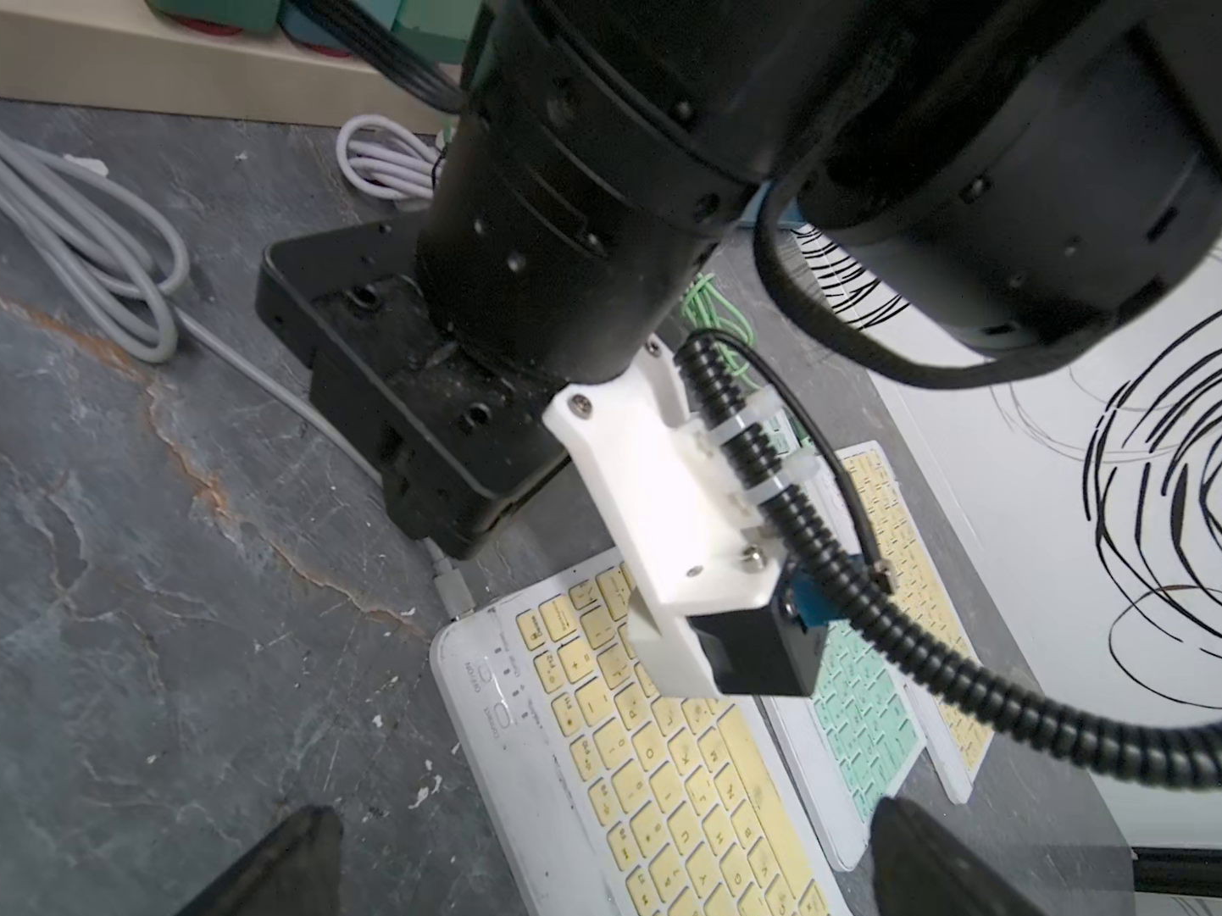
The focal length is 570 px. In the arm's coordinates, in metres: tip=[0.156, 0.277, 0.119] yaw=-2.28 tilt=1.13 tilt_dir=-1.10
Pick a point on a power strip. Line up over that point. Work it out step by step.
Power strip: pixel (108, 54)
Where the gripper would land: (378, 842)
Gap right in the picture ≈ -0.138 m
Gap up in the picture ≈ 0.203 m
Picture right, in the arm's axes = (cos(yaw), sin(yaw)) = (cos(-2.28), sin(-2.28)) = (-0.651, -0.759)
Picture up, in the arm's axes = (-sin(yaw), cos(yaw)) = (0.759, -0.651)
Move = gap right · picture right + gap up · picture up = -0.138 · (-0.651, -0.759) + 0.203 · (0.759, -0.651) = (0.244, -0.027) m
New position = tip + move = (0.156, 0.277) + (0.244, -0.027) = (0.400, 0.250) m
Length of the move = √(0.244² + (-0.027)²) = 0.245 m
Already lined up (within 0.02 m)? 0.245 ≥ 0.02, so no
